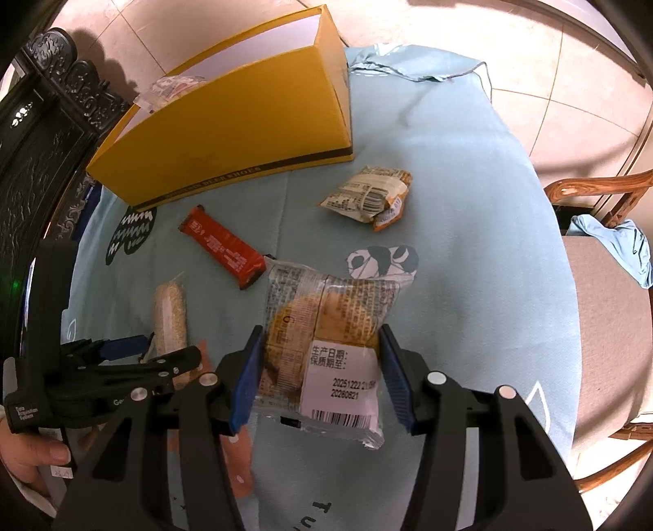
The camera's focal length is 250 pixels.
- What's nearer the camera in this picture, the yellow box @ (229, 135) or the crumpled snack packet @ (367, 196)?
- Checking the yellow box @ (229, 135) against the crumpled snack packet @ (367, 196), the one with less depth is the crumpled snack packet.
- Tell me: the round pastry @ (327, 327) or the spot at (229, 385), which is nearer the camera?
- Of the round pastry @ (327, 327) and the spot at (229, 385), the camera is closer to the spot at (229, 385).
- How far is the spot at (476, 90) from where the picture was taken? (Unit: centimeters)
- From the look of it, the spot at (476, 90) is 21.5 centimetres from the camera.
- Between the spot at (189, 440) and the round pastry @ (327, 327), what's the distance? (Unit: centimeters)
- The 3D distance between the spot at (189, 440) and the round pastry @ (327, 327) comes to 7.2 centimetres.
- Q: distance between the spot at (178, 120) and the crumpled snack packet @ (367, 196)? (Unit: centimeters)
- The spot at (178, 120) and the crumpled snack packet @ (367, 196) sit about 17.3 centimetres from each other.
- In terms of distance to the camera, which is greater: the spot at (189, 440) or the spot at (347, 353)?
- Between the spot at (189, 440) and the spot at (347, 353), the greater distance from the camera belongs to the spot at (347, 353).
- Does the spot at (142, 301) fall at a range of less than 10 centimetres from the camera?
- Nope.
